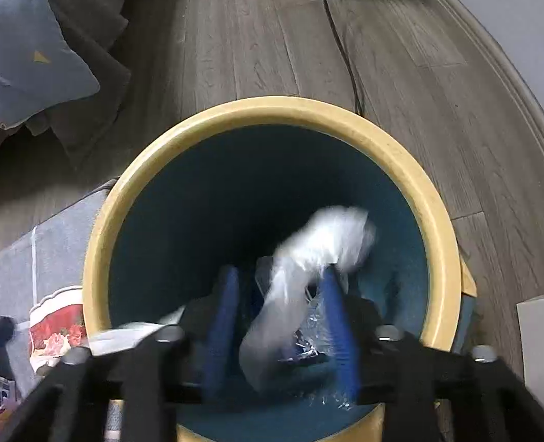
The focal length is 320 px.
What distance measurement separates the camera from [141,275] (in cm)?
25.5

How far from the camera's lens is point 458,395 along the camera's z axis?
66 mm

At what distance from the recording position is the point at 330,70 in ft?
1.801

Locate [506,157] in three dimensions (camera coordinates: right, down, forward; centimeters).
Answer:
(39.1, -10.0, 41.3)

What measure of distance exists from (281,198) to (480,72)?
0.492 meters

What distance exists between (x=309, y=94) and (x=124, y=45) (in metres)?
0.628

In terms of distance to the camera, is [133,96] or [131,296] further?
[133,96]

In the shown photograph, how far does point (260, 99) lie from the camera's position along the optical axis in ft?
0.729

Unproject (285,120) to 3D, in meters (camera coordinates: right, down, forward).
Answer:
(0.010, -0.072, 0.221)

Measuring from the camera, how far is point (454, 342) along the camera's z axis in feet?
0.474

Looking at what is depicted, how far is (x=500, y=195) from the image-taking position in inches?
15.76

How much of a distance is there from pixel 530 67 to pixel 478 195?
0.239 meters

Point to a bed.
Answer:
(1, 32)

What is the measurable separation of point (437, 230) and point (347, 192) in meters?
0.117

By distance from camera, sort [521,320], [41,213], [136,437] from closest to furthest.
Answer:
[136,437] < [521,320] < [41,213]

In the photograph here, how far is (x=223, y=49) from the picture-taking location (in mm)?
640

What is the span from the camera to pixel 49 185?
646mm

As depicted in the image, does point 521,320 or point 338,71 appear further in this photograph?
point 338,71
